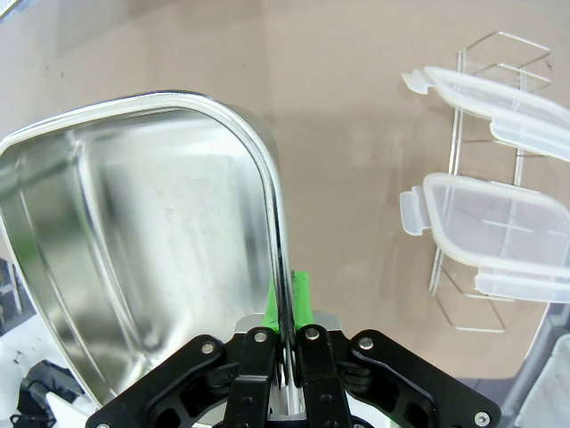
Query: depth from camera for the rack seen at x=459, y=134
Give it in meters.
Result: 0.335
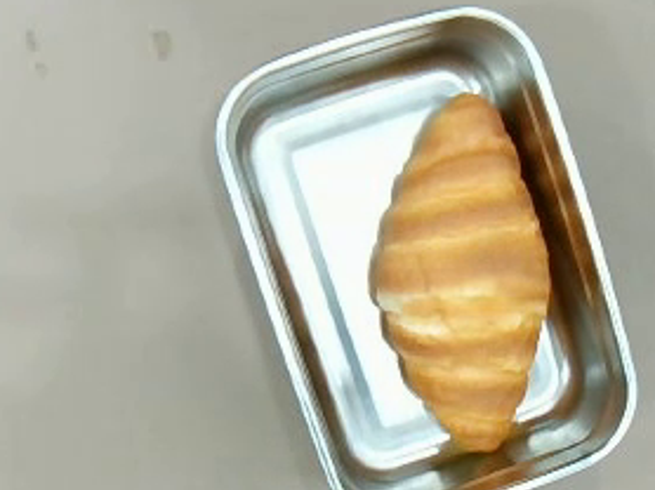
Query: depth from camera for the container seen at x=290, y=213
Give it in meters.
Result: 0.362
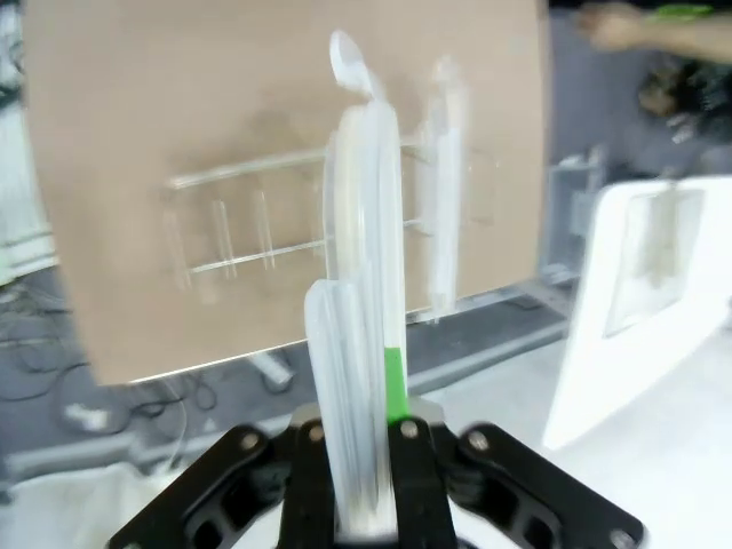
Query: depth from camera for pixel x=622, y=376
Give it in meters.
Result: 0.869
